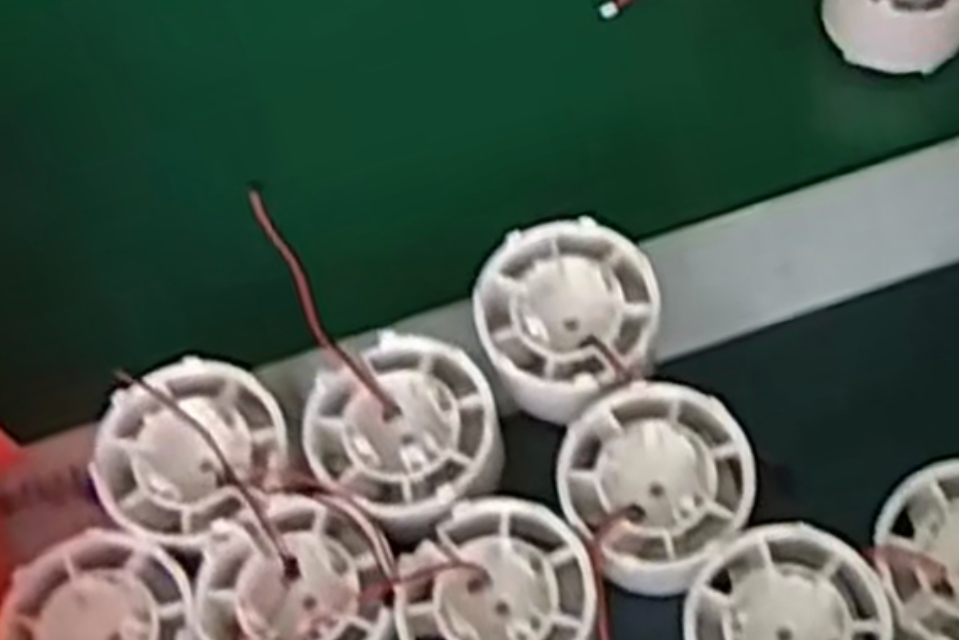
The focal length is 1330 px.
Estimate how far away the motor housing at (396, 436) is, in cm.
37.9
